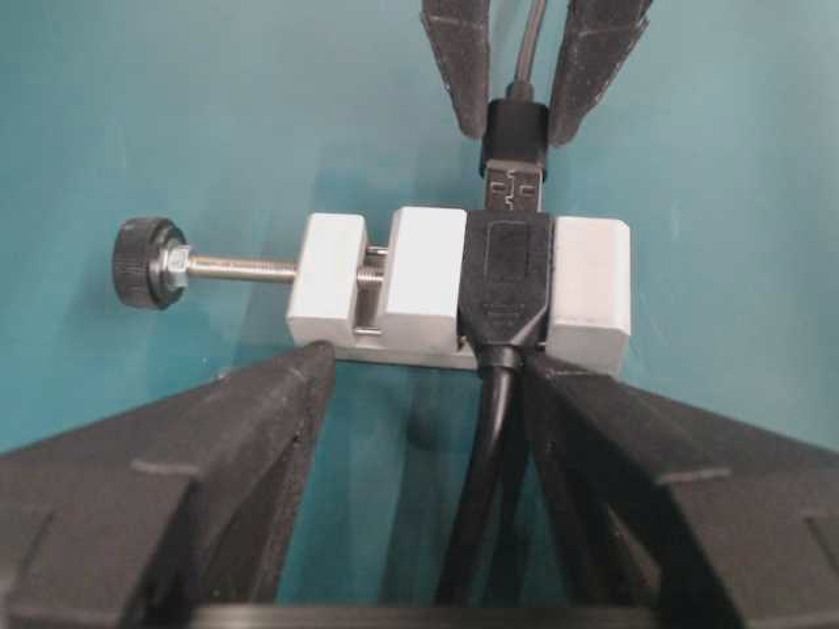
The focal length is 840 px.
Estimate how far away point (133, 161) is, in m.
0.185
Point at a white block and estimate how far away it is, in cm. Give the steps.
Position in the image: (590, 324)
Opposite edges: (552, 292), (629, 298)
Size in the image = √((629 − 552)² + (298 − 292)²) = 77 px
Actual size ≈ 1.4 cm
Distance from the camera = focal length × actual size / size in the image = 840 × 1.4 / 77 = 15.3 cm
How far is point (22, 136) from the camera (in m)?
0.190
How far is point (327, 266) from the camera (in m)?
0.160
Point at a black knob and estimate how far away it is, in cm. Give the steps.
Position in the image: (144, 239)
Opposite edges: (149, 218), (149, 308)
Size in the image = 308 − 218 = 90 px
Actual size ≈ 1.5 cm
Distance from the camera = focal length × actual size / size in the image = 840 × 1.5 / 90 = 14.0 cm
